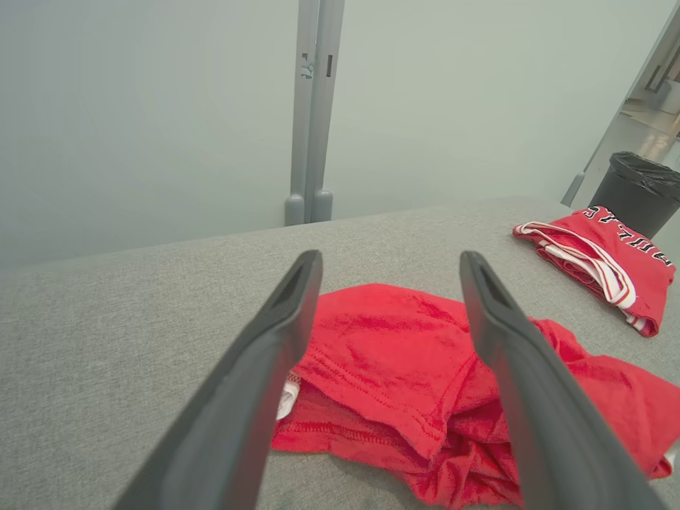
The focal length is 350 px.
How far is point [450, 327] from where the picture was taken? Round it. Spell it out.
Twenty-four centimetres

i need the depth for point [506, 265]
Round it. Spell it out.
Thirty-nine centimetres

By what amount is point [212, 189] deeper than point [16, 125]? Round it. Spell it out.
Sixteen centimetres

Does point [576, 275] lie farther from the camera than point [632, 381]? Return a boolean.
True

